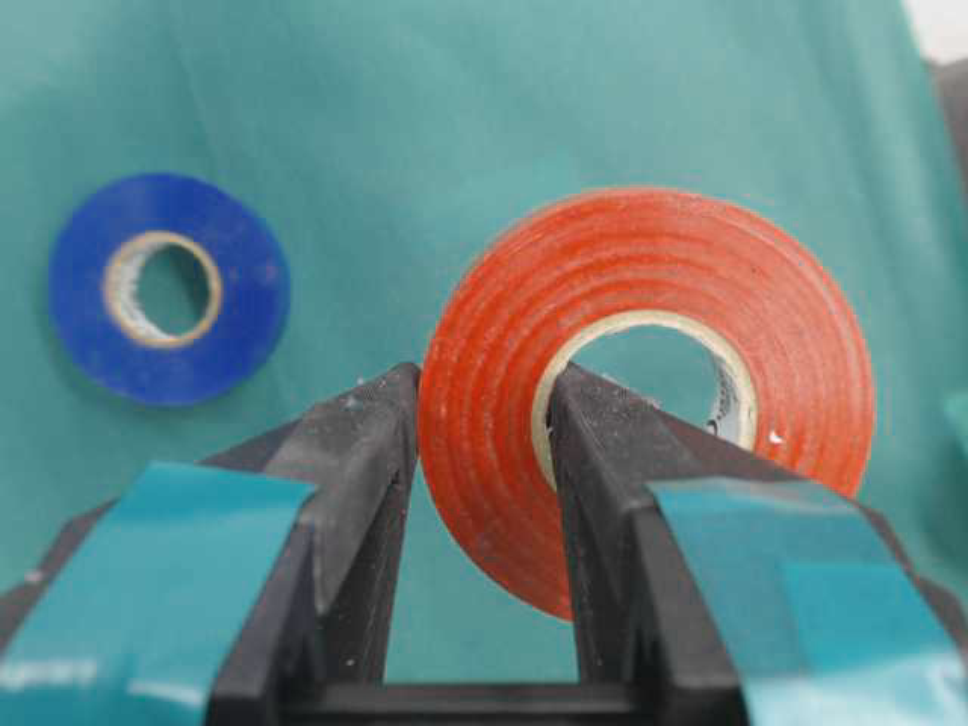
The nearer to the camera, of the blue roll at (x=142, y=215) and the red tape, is the red tape.
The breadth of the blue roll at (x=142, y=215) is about 3.1in.
